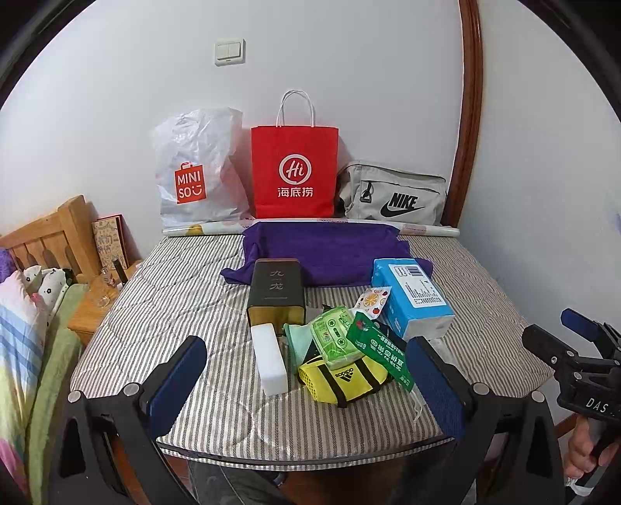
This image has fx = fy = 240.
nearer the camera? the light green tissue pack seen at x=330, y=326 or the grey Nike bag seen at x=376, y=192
light green tissue pack

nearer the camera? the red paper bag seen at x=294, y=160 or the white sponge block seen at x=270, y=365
white sponge block

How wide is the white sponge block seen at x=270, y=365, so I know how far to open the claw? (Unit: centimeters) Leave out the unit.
3.0

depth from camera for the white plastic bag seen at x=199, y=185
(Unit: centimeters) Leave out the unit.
52.8

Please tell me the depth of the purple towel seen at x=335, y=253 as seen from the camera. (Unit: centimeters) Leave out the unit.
53.8

